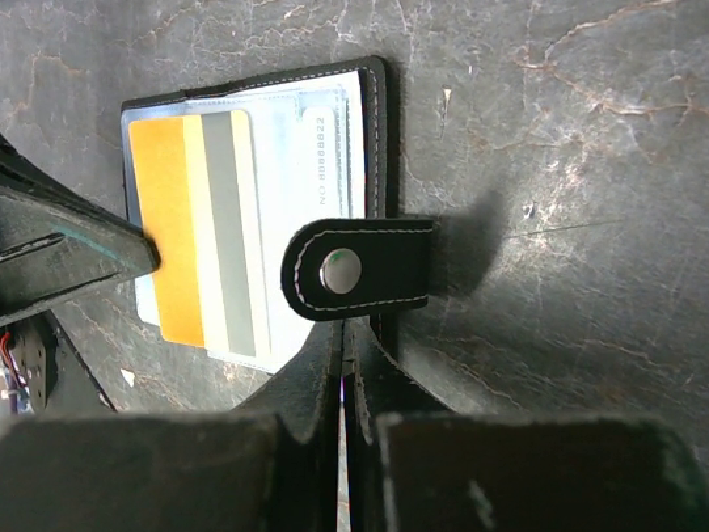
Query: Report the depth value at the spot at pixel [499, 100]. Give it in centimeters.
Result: 11.6
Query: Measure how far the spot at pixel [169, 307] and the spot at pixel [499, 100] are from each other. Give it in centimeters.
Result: 14.4
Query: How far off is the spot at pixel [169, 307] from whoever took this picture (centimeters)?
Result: 19.8
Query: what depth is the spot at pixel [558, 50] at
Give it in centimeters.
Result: 10.5
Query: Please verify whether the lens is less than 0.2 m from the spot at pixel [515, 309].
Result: yes
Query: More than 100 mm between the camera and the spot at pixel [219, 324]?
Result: yes
